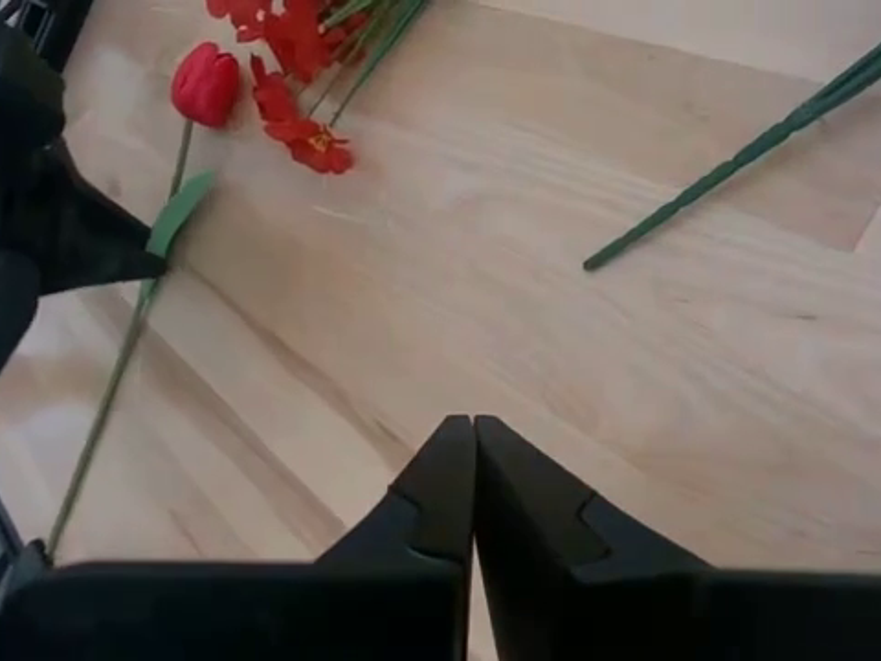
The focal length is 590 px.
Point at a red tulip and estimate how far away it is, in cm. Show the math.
Location: (202, 83)
Edges: (190, 118), (223, 52)
Apparent span = sqrt((223 - 190)**2 + (118 - 52)**2) = 74 px
True span ~ 4.2 cm
Depth = focal length * true span / apparent span = 590 * 4.2 / 74 = 33.5 cm
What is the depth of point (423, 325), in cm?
25.9
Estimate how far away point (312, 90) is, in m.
0.321
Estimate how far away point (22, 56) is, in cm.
25.4
